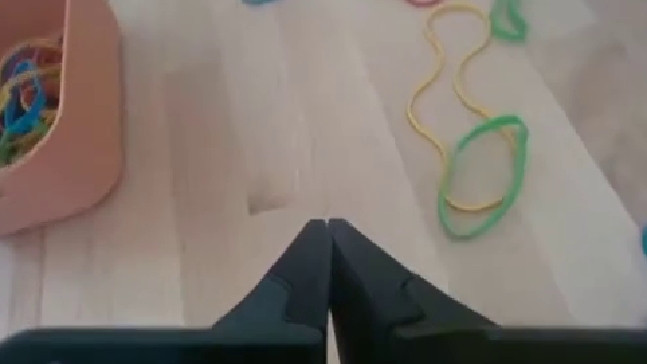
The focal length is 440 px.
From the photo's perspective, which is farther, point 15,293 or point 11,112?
point 11,112

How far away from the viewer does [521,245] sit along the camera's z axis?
226mm

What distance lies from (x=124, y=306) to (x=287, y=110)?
0.509 ft

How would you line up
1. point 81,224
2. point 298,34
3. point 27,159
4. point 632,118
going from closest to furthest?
point 27,159 → point 632,118 → point 81,224 → point 298,34

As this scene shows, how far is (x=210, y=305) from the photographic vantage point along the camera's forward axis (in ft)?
0.777

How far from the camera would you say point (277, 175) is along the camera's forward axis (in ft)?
0.869

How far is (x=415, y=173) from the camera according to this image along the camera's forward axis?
0.251 meters

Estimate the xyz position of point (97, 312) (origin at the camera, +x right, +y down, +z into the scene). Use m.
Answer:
(-0.132, 0.076, 0.246)

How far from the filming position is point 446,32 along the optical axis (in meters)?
0.290

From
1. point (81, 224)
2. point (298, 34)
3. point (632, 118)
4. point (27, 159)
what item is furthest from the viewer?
point (298, 34)

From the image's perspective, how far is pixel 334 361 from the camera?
0.704 ft

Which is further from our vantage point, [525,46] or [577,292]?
[525,46]

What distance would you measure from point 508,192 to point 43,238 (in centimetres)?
28.5

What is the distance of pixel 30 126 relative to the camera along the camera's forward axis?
277 millimetres

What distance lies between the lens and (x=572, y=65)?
10.41 inches

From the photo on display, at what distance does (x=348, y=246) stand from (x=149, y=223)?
0.680 ft

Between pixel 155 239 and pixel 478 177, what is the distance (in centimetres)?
19.0

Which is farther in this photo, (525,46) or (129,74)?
(129,74)

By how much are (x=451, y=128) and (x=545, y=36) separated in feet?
0.279

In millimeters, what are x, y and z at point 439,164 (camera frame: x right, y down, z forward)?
(64, -10, 251)

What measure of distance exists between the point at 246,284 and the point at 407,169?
11.0 cm

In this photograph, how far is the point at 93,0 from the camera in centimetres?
28.8

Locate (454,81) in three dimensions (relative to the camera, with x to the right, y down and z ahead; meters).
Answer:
(0.078, -0.061, 0.272)
